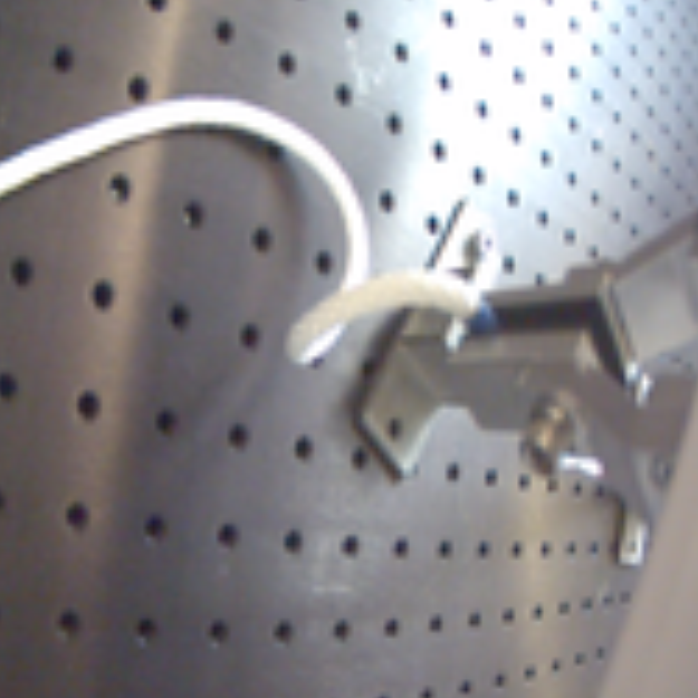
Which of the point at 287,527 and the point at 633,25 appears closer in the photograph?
the point at 287,527

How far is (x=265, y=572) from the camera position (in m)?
0.193

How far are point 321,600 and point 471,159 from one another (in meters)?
0.155

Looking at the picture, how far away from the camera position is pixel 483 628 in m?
0.258

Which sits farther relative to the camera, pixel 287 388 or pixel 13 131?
pixel 287 388

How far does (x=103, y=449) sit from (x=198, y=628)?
54 mm

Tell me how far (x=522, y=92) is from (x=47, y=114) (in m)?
0.221

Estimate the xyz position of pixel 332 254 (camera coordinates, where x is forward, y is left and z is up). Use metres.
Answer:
(0.210, 0.006, 0.026)

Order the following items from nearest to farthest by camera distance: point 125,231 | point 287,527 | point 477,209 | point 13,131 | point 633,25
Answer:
1. point 13,131
2. point 125,231
3. point 287,527
4. point 477,209
5. point 633,25

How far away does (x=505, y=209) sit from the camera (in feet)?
0.879

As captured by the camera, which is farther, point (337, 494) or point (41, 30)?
point (337, 494)

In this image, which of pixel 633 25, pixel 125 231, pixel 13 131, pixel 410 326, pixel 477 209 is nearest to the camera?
pixel 13 131

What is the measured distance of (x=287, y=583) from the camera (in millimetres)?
199

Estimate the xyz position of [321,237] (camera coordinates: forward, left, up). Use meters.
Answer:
(0.208, 0.010, 0.030)

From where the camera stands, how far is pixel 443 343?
0.676 feet

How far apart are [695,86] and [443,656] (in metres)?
0.420

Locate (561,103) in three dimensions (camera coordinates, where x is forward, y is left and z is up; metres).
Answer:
(0.299, -0.117, 0.102)

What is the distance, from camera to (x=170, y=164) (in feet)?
0.575

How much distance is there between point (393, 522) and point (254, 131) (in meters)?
0.122

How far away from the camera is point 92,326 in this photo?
0.529ft

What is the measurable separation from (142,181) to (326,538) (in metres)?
0.112

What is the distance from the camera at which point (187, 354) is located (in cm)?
17.9

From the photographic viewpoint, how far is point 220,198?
7.30 inches
